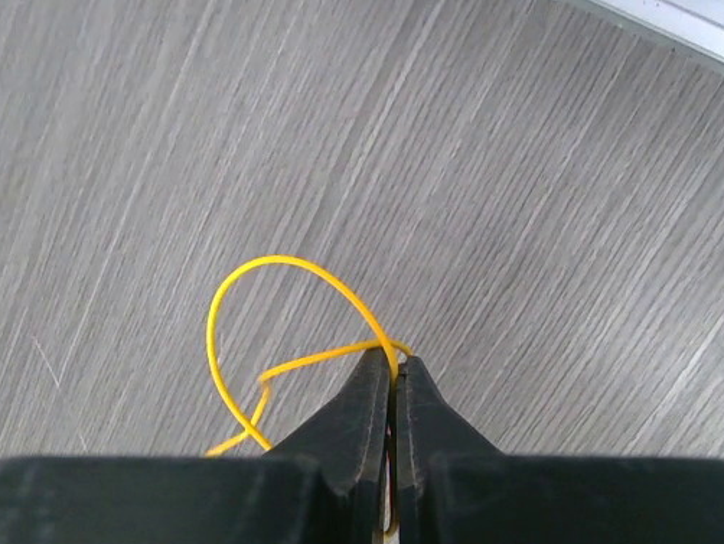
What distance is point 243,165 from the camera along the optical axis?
23.7 centimetres

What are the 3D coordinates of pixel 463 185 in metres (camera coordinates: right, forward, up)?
(0.037, 0.204, 0.031)

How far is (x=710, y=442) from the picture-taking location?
17.6 cm

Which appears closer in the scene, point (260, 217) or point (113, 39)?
point (260, 217)

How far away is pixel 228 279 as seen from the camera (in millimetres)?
240

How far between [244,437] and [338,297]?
0.245 ft

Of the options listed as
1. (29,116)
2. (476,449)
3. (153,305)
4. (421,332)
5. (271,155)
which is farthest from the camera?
(29,116)

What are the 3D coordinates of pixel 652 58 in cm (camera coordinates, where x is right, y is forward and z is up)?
(9.5, 18.1, 7.0)

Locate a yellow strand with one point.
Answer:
[283,276]

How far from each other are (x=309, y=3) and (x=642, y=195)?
14.4cm

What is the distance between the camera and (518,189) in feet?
0.647

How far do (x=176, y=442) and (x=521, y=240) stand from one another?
173 millimetres

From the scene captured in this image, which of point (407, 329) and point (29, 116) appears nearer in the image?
point (407, 329)

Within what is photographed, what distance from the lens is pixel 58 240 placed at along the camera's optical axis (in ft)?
0.900

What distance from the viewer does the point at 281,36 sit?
0.229 meters

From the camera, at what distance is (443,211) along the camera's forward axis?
0.679ft

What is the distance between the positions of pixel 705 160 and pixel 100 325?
0.256m

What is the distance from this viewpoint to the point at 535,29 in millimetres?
194
